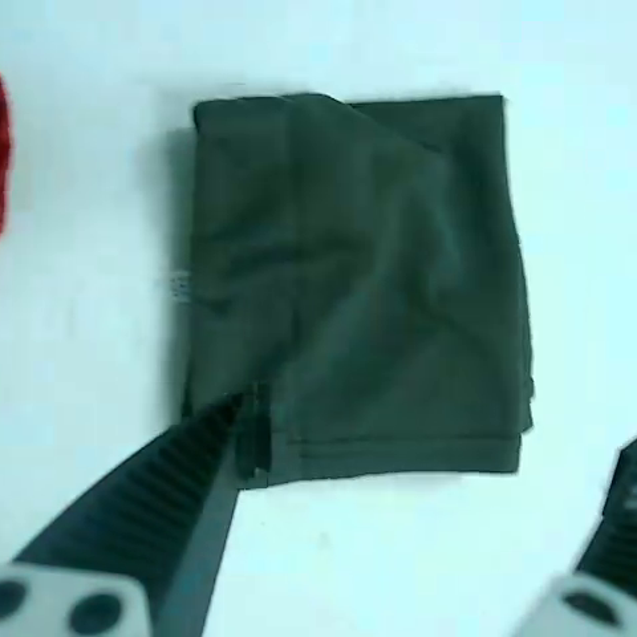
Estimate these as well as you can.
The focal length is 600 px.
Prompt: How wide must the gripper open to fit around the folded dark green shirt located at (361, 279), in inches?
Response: 6.0 in.

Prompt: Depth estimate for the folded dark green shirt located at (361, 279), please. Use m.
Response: 0.258 m.

